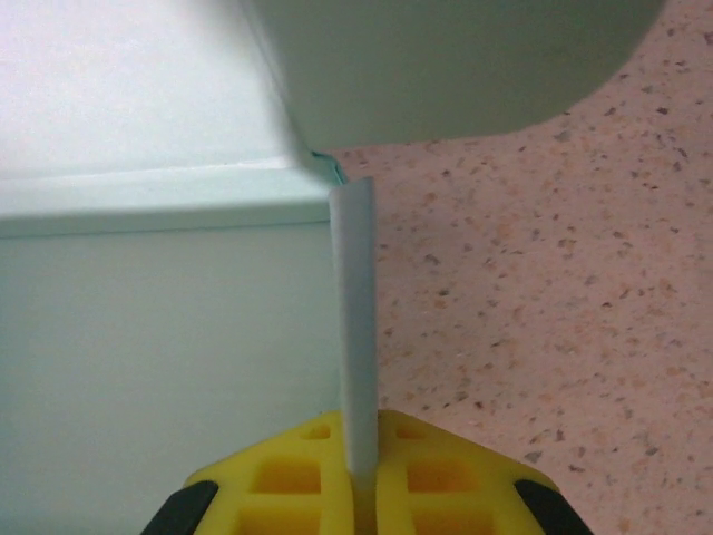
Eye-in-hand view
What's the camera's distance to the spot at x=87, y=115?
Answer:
0.133 m
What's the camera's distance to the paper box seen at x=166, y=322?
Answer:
0.115 m
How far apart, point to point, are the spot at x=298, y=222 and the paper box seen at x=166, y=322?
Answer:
0.044 m
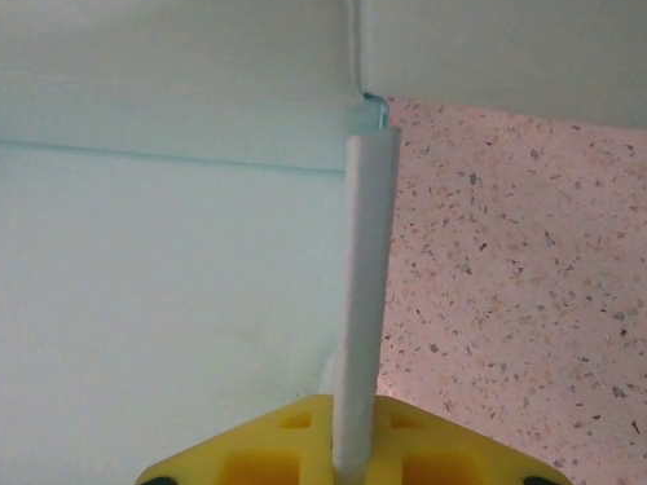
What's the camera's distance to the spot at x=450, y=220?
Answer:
0.218 m
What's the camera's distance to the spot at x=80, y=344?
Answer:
0.117 m
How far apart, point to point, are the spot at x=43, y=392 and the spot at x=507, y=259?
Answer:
0.164 m
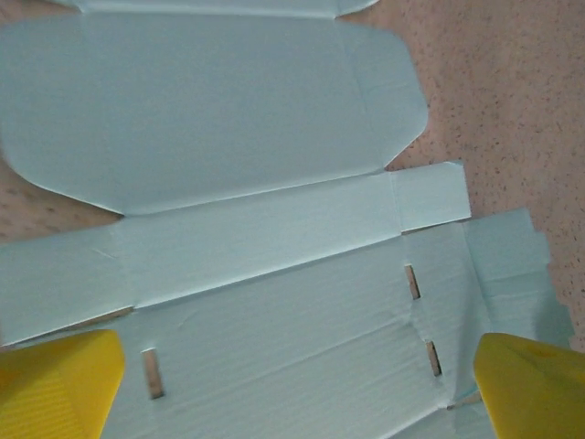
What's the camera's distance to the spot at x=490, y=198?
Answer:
0.247 m
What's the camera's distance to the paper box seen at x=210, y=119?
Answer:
0.181 m
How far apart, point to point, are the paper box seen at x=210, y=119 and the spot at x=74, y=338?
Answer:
0.125 m
